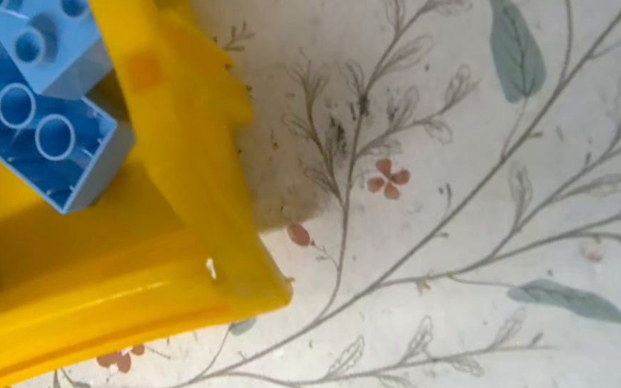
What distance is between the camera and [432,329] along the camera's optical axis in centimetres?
15.9

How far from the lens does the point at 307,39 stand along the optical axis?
0.154 metres

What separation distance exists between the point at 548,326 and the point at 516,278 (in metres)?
0.016

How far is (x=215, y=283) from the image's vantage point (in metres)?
0.117

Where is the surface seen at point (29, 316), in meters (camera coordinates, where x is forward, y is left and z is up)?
(0.123, 0.075, -0.030)

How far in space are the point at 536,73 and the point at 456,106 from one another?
0.024 m

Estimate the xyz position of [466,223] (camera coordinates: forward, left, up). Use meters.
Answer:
(0.155, -0.047, -0.008)

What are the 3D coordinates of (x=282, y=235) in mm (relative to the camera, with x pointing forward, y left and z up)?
(161, 10, -12)

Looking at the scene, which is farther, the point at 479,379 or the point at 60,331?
the point at 479,379

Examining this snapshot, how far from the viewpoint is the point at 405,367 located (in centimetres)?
16.0

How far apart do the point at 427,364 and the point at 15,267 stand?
145 mm

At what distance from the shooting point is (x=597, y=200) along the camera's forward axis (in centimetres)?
15.0

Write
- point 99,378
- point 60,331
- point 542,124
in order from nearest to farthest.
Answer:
point 60,331 → point 542,124 → point 99,378

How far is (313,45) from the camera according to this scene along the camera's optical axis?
0.154m

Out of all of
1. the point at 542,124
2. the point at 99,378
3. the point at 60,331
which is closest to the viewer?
the point at 60,331

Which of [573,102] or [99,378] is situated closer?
[573,102]

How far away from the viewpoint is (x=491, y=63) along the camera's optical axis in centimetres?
14.9

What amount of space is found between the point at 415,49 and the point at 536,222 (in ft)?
0.200

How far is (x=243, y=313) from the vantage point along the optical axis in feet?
0.432

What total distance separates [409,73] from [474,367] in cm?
8.7

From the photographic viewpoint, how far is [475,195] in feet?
0.504

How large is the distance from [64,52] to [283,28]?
0.226ft

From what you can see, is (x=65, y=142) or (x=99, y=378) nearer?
(x=65, y=142)
